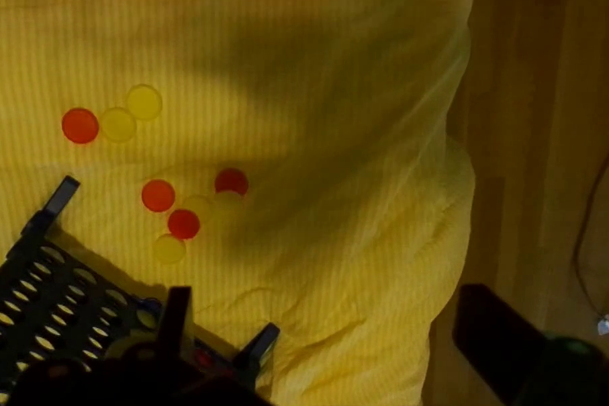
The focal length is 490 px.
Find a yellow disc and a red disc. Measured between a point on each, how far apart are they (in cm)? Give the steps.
Yellow disc: at (144, 97), depth: about 44.7 cm
Red disc: at (159, 192), depth: about 48.3 cm
Difference in the image plane: about 8.3 cm
Depth difference = 48.3 - 44.7 = 3.6 cm
Distance = sqrt(difference in the image plane^2 + depth difference^2) = sqrt(8.3^2 + 3.6^2) = 9.0 cm
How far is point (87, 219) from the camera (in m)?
0.492
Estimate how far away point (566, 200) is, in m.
1.355
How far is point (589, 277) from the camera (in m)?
1.427
